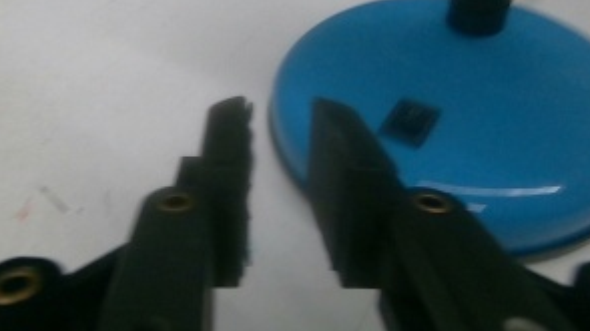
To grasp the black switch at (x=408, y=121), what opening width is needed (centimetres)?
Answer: 1.5
